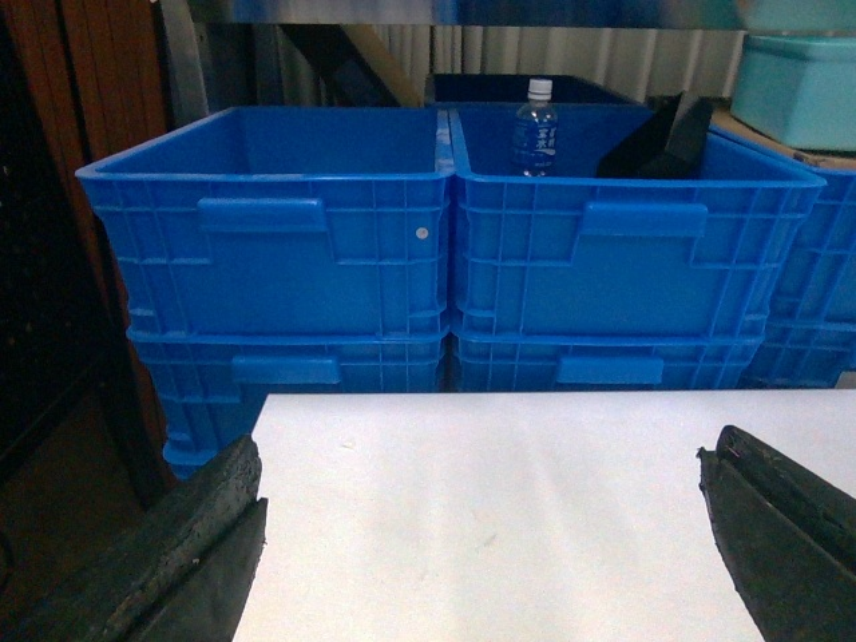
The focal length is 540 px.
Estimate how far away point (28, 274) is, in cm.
80.1
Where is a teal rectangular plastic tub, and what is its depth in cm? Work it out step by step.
Location: (257, 220)
Edges: (101, 219), (446, 223)
Apparent span = √((446 − 101)² + (223 − 219)²) = 345 px
Real span ≈ 29.3 cm
Distance from the camera = focal length × real span / apparent span = 540 × 29.3 / 345 = 45.9 cm
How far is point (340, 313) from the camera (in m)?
0.500
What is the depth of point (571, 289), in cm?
49.8
